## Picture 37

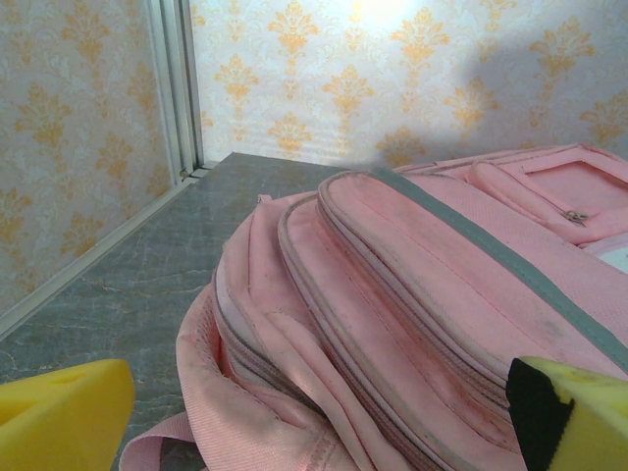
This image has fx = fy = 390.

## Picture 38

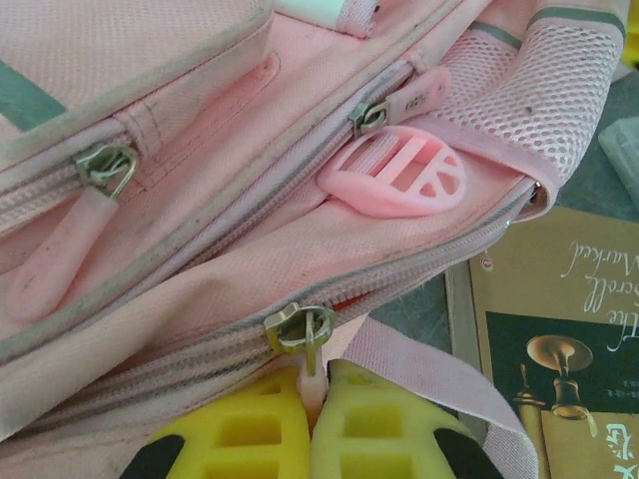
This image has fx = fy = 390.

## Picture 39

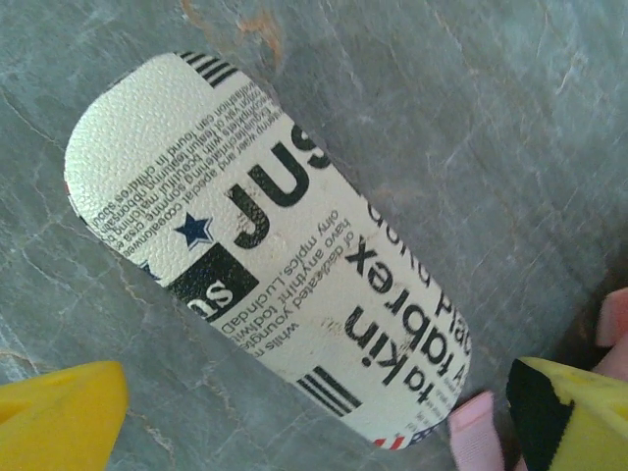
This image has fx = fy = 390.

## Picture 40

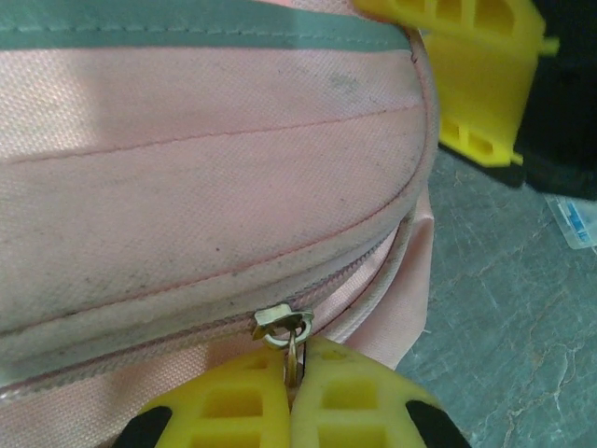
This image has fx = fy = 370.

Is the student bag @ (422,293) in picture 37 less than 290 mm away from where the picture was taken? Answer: yes
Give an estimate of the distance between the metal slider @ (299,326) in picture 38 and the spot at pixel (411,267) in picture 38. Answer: 34 mm
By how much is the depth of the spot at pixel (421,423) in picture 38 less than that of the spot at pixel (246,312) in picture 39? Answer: 40 mm
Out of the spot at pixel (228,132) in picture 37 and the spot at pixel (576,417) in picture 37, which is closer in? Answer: the spot at pixel (576,417) in picture 37
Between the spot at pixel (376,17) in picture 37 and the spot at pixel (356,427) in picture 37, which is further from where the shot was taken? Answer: the spot at pixel (376,17) in picture 37
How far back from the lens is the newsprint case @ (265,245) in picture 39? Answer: 104 mm
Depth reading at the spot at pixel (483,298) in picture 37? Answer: 162 mm
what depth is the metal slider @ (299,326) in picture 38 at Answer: 88 mm
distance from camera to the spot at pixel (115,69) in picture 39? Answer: 117 mm
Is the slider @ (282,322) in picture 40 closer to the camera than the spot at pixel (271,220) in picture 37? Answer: yes
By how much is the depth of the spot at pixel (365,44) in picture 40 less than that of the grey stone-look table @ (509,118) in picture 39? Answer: 67 mm
